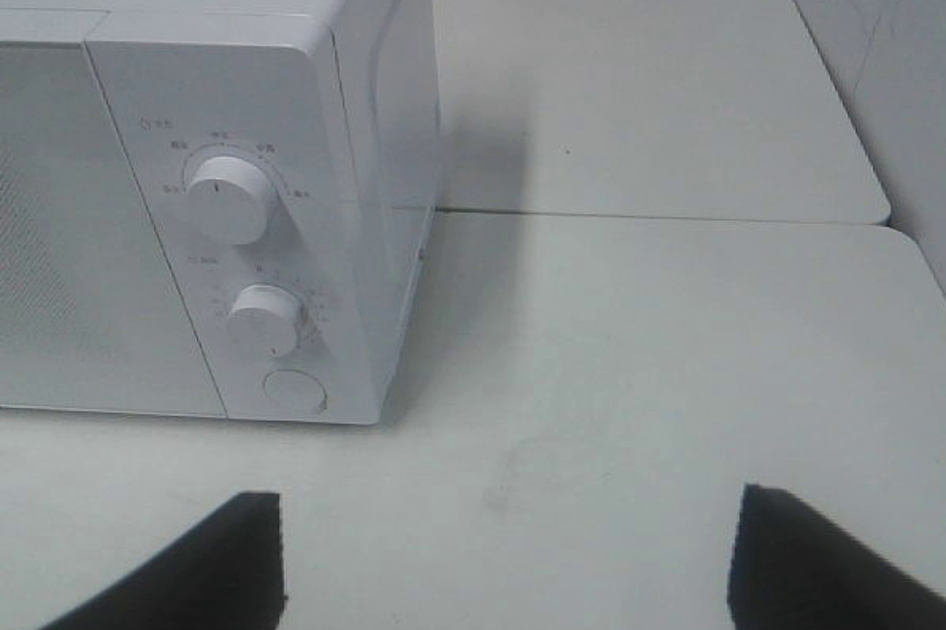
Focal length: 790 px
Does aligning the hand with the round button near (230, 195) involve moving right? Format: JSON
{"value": false}

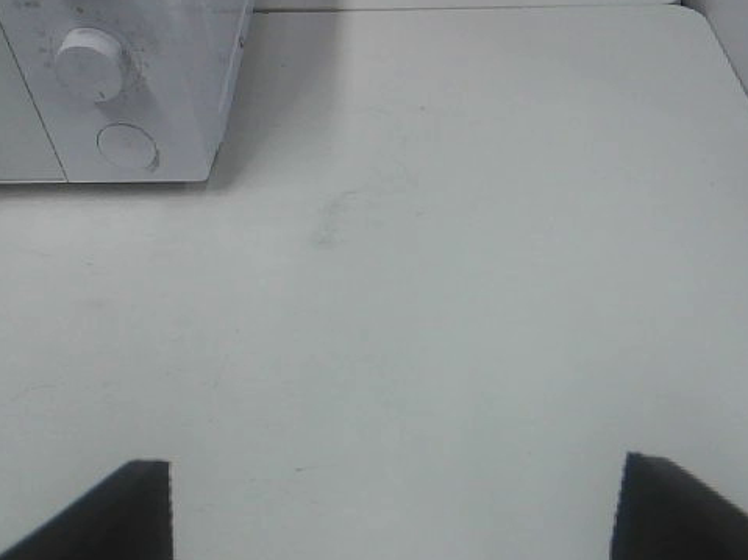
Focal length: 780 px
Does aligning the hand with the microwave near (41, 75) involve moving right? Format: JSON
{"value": false}

